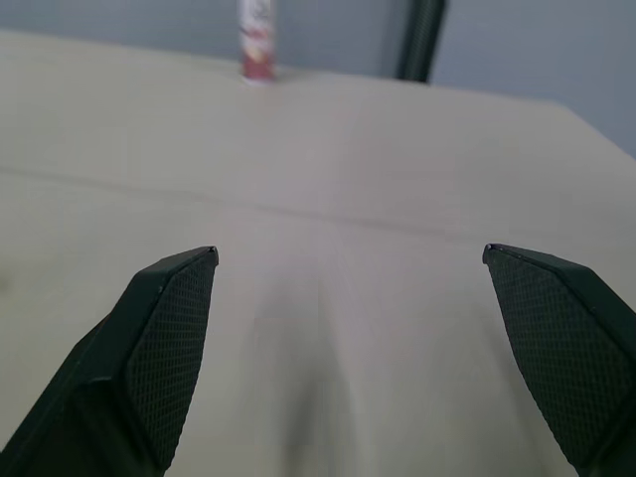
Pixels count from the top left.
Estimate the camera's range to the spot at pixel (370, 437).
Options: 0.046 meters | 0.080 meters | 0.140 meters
0.140 meters
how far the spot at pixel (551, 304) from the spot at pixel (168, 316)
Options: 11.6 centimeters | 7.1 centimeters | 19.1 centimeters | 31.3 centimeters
7.1 centimeters
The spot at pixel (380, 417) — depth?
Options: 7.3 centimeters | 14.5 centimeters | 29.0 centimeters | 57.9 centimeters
14.5 centimeters
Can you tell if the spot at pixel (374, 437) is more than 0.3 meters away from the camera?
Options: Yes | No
No
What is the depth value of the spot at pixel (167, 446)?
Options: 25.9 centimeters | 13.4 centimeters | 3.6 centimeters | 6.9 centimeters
6.9 centimeters
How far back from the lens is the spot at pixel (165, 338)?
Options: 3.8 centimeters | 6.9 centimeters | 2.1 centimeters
6.9 centimeters
